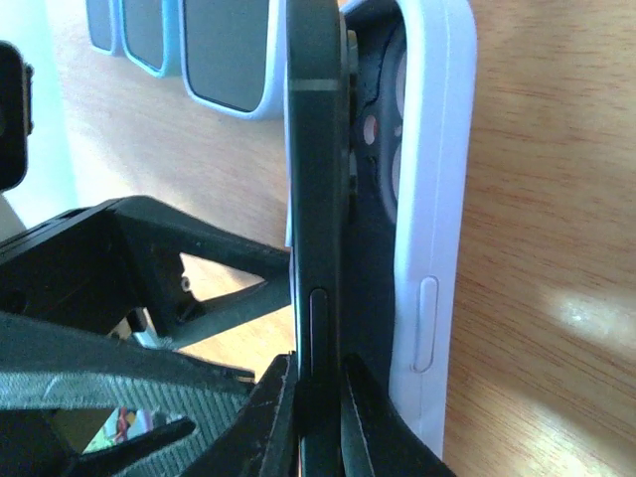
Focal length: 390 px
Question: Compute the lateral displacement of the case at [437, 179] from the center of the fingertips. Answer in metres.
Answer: Right 0.021 m.

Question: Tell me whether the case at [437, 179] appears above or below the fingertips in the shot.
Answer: Above.

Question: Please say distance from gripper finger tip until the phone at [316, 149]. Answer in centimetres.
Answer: 6.0 cm.

